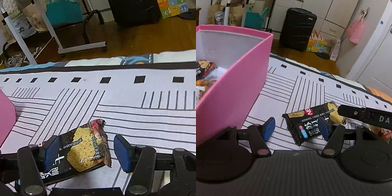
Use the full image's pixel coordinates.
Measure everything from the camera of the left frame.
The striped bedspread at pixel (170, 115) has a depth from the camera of 18.2 centimetres.
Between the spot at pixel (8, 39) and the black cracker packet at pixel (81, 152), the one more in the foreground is the black cracker packet at pixel (81, 152).
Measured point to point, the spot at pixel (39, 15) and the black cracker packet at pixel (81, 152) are 135.7 centimetres apart.
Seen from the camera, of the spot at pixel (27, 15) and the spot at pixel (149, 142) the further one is the spot at pixel (27, 15).
